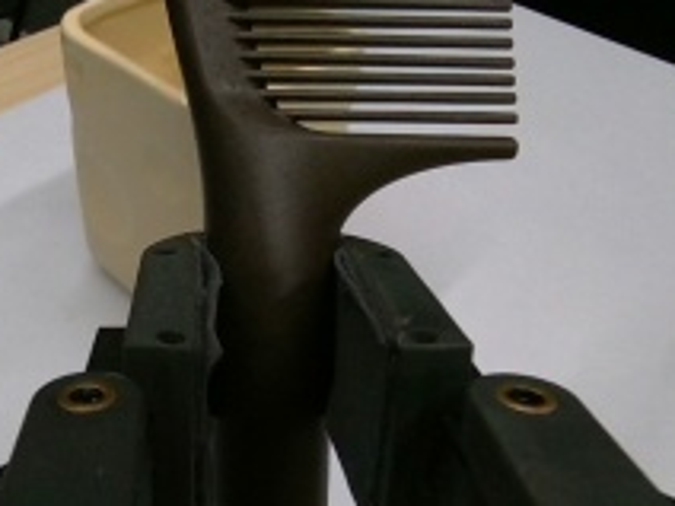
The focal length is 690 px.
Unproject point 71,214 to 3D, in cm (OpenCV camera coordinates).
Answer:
(-12.5, -1.8, 31.1)

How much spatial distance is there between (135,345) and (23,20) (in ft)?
5.718

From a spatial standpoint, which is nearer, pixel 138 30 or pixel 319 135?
pixel 319 135

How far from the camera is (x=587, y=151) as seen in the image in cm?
42.1

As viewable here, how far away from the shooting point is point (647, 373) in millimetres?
303

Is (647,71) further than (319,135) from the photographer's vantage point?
Yes

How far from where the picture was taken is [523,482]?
0.063 m

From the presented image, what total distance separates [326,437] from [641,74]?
0.467m

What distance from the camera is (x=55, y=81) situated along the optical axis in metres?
0.430

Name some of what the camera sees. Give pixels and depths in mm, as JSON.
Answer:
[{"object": "comb", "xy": [275, 182], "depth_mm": 100}, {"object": "cup", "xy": [125, 151], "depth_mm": 226}]

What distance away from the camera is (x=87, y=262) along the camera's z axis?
29.1 centimetres

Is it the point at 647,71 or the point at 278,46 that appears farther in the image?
the point at 647,71

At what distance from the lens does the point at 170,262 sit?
0.096 meters

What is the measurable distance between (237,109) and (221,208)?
0.57 inches

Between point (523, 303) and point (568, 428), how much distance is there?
0.254 m

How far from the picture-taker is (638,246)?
36.4 cm

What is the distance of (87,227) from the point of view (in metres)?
0.270

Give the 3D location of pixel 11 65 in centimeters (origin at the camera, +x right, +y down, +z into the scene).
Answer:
(-21.7, -12.6, 43.8)
